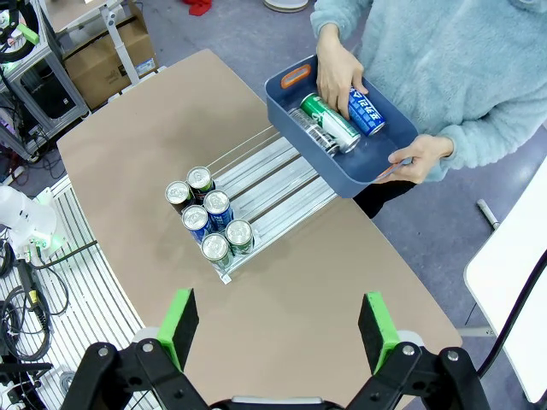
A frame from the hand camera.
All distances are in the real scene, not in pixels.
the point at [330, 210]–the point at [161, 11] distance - 260.3 cm
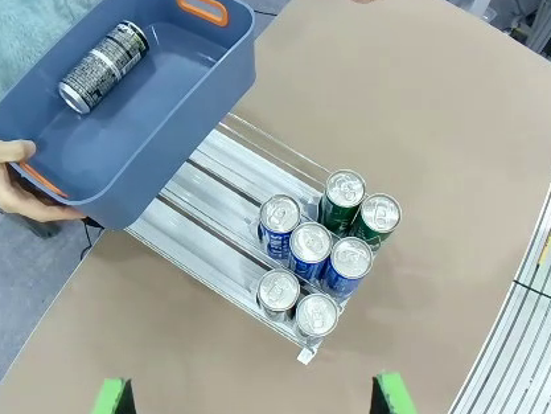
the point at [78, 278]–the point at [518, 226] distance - 72.2 cm
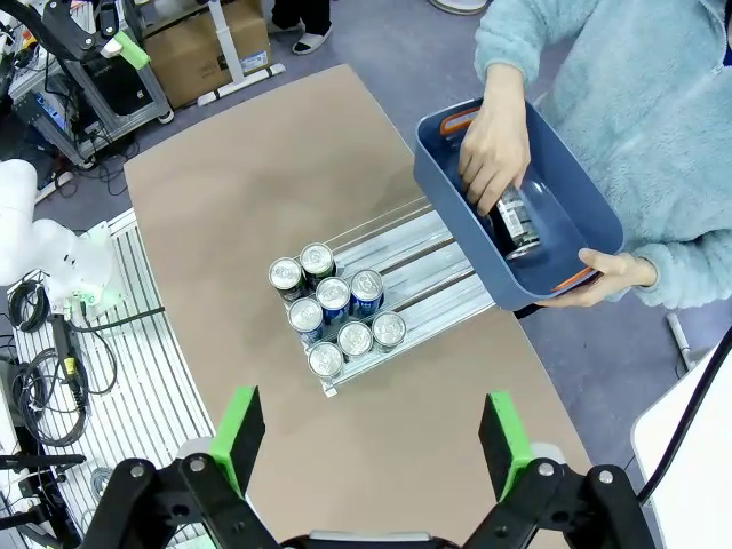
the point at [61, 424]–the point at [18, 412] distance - 14.7 cm
